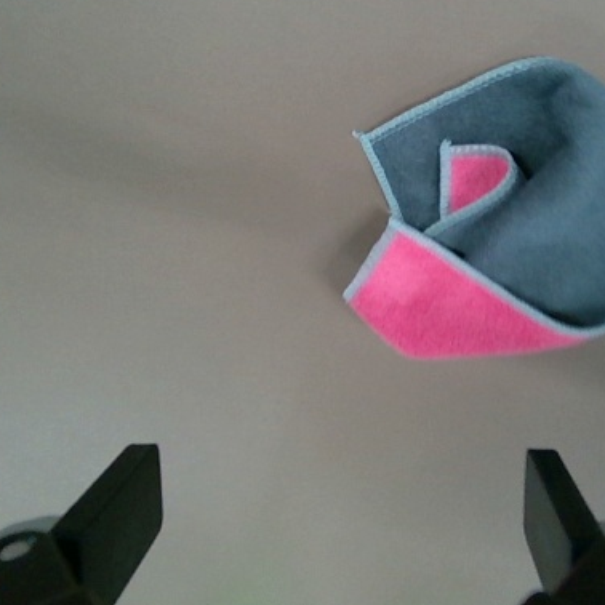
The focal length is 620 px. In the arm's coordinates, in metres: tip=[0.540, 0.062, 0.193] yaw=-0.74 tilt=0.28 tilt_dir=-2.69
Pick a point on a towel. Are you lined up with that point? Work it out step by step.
Towel: pixel (543, 224)
Where the gripper would land: (401, 218)
Gap right in the picture ≈ 0.074 m
Gap up in the picture ≈ 0.003 m
Picture right, in the arm's axes = (cos(yaw), sin(yaw)) = (cos(-0.74), sin(-0.74)) = (0.738, -0.674)
Picture up, in the arm's axes = (-sin(yaw), cos(yaw)) = (0.674, 0.738)
Move = gap right × picture right + gap up × picture up = 0.074 × (0.738, -0.674) + 0.003 × (0.674, 0.738) = (0.057, -0.048) m
Target = tip + move = (0.540, 0.062) + (0.057, -0.048) = (0.597, 0.014) m
Distance to move = √(0.057² + (-0.048)²) = 0.075 m
Lined up (within 0.02 m)? 0.075 ≥ 0.02, so no
